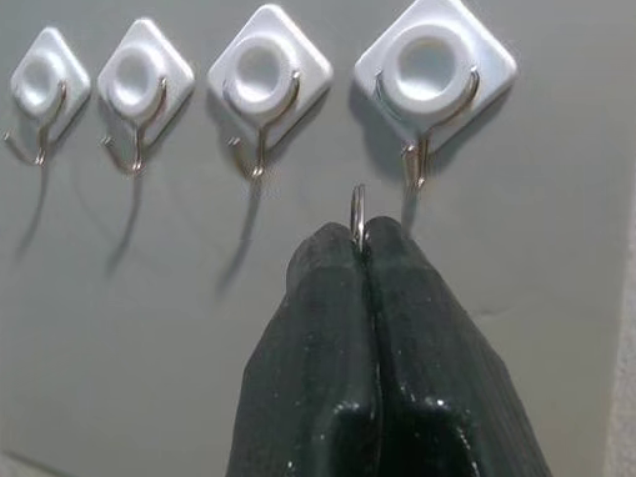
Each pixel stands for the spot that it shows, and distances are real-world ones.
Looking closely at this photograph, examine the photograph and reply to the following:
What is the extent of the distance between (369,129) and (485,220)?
5.0cm

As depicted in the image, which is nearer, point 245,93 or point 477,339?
point 477,339

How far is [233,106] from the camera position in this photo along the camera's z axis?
195 millimetres

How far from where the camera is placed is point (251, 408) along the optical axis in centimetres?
6.0

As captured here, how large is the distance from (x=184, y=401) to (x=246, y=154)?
115 mm

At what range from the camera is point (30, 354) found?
277 mm

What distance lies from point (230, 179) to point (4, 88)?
0.156 m

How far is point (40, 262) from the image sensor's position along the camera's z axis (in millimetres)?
264

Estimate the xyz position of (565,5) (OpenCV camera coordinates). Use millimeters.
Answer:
(73, -69, 143)

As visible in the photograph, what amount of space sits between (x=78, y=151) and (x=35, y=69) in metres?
0.046

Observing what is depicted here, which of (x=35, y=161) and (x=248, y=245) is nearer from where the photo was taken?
(x=248, y=245)

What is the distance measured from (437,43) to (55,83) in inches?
7.07

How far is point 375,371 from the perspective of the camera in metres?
0.062

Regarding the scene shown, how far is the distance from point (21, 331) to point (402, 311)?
10.93 inches

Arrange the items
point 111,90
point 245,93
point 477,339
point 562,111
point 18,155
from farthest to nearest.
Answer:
point 18,155 → point 111,90 → point 245,93 → point 562,111 → point 477,339

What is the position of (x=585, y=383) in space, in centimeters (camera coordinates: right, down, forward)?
(8.3, 4.5, 15.6)

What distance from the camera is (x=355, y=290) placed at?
73mm

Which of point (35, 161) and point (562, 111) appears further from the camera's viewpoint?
point (35, 161)

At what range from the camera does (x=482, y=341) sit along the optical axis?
0.220ft

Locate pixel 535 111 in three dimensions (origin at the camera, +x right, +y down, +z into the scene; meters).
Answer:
(0.066, -0.039, 0.150)

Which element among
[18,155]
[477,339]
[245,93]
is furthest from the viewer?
[18,155]

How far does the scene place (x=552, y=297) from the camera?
0.513ft

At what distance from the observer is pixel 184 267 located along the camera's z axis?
0.220 m
